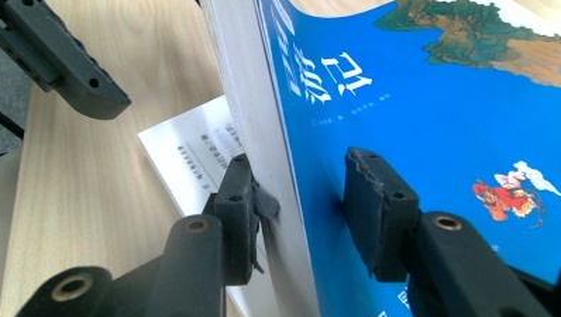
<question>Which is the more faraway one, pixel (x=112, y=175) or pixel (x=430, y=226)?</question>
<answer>Pixel (x=112, y=175).</answer>
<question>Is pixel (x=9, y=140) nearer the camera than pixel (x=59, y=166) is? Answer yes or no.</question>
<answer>No.</answer>
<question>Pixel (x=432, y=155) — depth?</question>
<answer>0.158 metres.</answer>
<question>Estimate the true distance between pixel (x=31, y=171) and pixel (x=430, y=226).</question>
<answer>0.186 metres.</answer>
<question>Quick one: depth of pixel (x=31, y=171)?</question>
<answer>0.157 metres.</answer>
